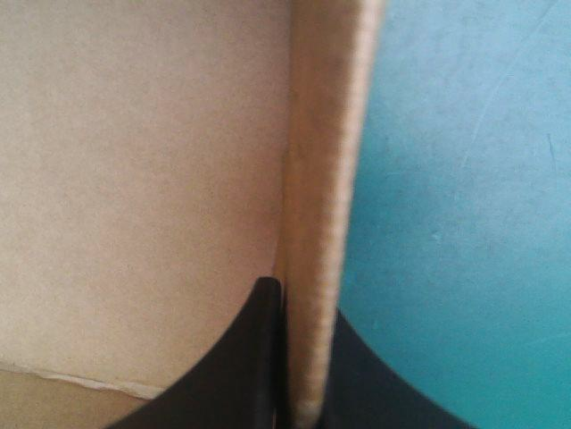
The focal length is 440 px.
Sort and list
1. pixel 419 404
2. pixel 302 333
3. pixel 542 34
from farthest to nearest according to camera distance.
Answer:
pixel 542 34 → pixel 302 333 → pixel 419 404

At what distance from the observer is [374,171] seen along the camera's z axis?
0.153m

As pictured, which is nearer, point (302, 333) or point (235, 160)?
point (302, 333)

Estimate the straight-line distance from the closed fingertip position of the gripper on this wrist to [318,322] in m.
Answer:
0.031

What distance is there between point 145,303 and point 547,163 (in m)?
0.153

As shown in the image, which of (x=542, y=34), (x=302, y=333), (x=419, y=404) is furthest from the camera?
(x=542, y=34)

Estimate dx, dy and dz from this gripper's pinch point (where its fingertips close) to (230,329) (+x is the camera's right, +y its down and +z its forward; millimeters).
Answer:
(-12, -4, -32)

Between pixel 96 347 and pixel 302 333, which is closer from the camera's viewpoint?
pixel 302 333

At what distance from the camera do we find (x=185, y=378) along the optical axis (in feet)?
0.238

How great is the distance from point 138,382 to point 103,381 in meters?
0.015

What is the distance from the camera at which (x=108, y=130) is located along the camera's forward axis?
0.155m

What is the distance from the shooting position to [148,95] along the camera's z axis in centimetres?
15.0

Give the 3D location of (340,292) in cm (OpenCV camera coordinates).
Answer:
(2.1, 3.7, 16.7)

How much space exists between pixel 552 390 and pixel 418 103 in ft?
0.405

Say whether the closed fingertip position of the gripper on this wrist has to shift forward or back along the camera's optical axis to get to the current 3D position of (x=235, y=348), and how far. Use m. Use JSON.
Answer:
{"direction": "back", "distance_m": 0.040}

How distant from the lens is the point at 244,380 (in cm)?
7.2

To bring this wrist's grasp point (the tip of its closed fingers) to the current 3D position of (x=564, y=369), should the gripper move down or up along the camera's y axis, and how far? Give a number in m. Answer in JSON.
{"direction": "down", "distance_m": 0.034}

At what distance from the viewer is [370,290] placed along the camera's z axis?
0.543ft

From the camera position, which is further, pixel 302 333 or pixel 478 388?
pixel 478 388

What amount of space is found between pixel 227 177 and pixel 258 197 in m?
0.013

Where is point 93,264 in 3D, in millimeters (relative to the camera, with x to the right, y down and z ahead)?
(-73, 27, 170)

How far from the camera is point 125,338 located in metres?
0.178

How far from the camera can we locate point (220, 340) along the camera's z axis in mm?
86

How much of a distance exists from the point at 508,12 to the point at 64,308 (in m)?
0.190

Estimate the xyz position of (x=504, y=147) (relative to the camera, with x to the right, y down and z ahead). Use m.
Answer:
(0.073, -0.015, 0.148)

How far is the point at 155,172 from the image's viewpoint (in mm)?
158

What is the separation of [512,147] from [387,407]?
0.371 feet
